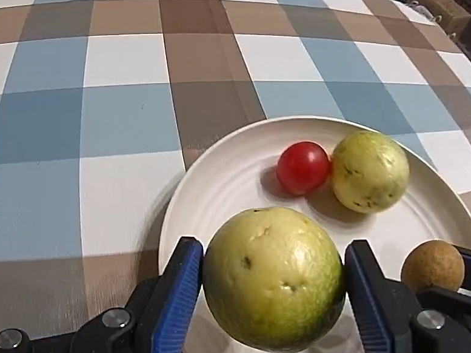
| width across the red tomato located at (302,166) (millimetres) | 32 |
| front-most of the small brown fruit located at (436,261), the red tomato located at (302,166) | small brown fruit |
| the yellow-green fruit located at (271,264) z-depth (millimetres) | 102 |
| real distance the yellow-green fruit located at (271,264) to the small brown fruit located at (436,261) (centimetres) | 7 |
